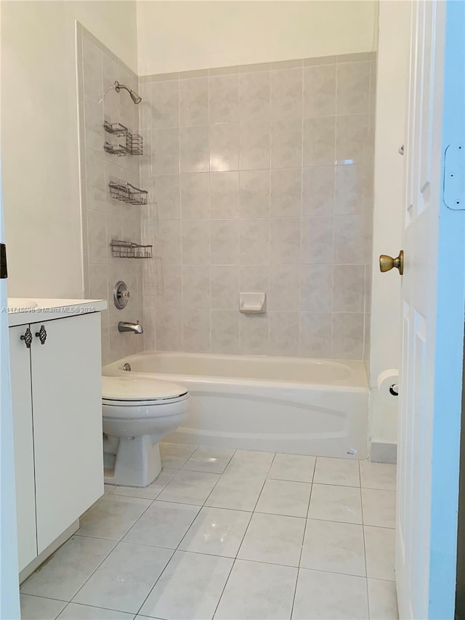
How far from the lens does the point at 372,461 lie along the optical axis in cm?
239

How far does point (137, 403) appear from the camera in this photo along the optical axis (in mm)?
2018

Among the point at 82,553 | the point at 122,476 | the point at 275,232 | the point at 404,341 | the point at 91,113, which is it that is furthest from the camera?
the point at 275,232

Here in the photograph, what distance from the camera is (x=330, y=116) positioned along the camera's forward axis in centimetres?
299

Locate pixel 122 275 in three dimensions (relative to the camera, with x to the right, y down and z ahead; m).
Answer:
(-0.71, -0.22, 3.06)

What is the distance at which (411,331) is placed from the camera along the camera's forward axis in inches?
41.9

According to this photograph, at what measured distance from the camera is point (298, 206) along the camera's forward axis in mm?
3100

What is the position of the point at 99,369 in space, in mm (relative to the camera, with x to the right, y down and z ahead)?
(-464, 209, 1659)

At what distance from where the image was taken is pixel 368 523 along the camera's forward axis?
1.80 meters

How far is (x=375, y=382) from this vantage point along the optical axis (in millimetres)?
2377

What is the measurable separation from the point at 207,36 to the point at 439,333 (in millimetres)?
3085

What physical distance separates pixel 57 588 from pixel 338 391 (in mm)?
1545

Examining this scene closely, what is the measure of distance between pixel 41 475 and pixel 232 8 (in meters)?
3.01

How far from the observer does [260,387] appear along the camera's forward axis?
2545mm

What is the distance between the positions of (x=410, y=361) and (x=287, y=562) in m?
0.90

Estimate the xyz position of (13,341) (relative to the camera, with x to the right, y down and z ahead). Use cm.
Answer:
(-57, 8, 124)

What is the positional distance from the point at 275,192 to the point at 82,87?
1.31 m

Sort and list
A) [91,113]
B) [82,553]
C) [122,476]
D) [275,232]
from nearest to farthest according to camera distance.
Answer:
[82,553], [122,476], [91,113], [275,232]

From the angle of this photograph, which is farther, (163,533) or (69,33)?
(69,33)

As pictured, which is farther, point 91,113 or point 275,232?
point 275,232

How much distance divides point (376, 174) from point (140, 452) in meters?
1.72

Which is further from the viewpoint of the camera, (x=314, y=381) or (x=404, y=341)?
(x=314, y=381)

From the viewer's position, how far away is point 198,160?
3232mm
